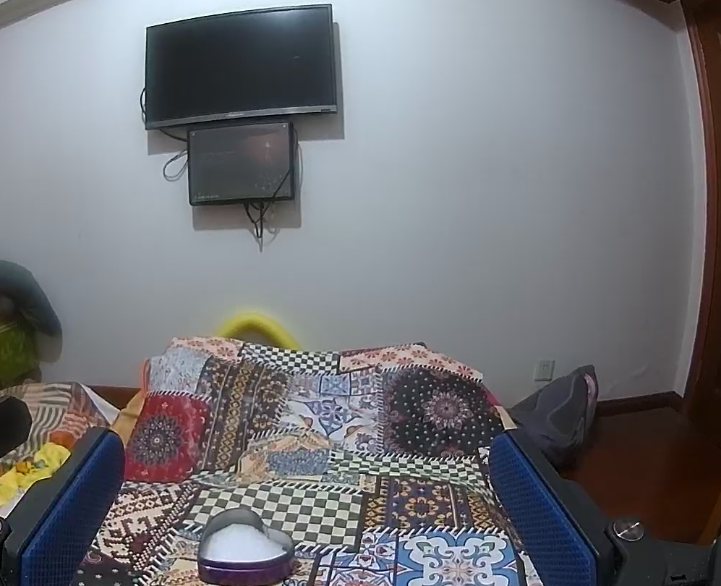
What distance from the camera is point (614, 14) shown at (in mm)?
1518

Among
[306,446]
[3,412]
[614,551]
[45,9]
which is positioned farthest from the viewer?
[45,9]

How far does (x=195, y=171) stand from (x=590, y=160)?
1.580m

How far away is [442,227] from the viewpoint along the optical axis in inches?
65.99

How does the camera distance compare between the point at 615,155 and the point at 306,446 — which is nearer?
the point at 306,446

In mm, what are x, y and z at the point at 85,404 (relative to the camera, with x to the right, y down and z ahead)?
(-768, 312, 1059)

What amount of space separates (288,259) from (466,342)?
0.780 meters

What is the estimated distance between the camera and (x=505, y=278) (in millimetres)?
1727

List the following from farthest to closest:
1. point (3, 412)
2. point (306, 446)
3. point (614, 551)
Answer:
point (306, 446), point (3, 412), point (614, 551)

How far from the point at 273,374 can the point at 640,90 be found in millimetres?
1953

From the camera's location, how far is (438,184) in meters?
1.643

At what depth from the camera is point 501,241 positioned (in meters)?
1.696

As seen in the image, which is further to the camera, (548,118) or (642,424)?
(642,424)

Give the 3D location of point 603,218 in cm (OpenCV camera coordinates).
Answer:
(104.9, -32.0, 169.6)

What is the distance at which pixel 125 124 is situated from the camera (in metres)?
1.529

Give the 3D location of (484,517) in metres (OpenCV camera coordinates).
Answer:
(0.161, 0.274, 0.490)

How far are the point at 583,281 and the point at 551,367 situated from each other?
398 millimetres

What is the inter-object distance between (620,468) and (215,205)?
189.8 centimetres

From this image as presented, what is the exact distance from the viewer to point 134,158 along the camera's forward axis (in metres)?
1.559

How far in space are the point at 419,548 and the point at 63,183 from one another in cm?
188.3

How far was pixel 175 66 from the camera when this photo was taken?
1433 millimetres

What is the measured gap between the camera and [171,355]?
3.004 feet

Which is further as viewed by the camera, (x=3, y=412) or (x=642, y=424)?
(x=642, y=424)
